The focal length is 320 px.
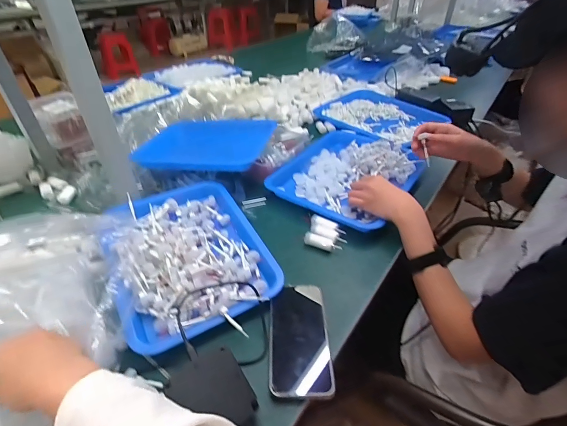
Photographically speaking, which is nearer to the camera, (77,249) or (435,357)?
(77,249)

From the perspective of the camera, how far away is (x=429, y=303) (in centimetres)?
52.0

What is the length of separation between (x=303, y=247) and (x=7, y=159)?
655mm

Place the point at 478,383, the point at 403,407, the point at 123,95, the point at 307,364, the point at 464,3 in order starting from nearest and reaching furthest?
the point at 307,364
the point at 478,383
the point at 403,407
the point at 123,95
the point at 464,3

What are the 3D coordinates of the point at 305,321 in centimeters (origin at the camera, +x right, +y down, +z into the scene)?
(3.0, 14.9, 44.2)

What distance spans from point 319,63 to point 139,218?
4.318ft

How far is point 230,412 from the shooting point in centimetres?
32.7

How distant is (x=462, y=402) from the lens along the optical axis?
1.902 ft

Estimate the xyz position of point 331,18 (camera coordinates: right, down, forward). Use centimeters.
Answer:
(23.0, -92.8, 154.3)

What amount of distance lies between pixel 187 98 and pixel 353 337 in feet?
2.580

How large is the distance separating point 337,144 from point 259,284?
48.5 centimetres

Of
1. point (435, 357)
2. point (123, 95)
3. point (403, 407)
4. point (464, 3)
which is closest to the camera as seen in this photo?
point (435, 357)

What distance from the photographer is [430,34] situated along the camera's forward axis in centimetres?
169.6

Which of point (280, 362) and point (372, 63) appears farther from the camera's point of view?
point (372, 63)

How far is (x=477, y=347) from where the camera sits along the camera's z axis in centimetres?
46.8

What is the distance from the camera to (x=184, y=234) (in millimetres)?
515

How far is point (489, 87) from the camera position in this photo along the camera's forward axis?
1024mm

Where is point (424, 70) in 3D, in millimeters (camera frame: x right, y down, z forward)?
(541, -545, 1234)

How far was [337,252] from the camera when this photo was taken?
0.557m

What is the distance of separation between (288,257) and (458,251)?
3.983 ft

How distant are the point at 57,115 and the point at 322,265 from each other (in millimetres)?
715

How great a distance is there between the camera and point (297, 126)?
904 mm

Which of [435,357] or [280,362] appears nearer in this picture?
[280,362]
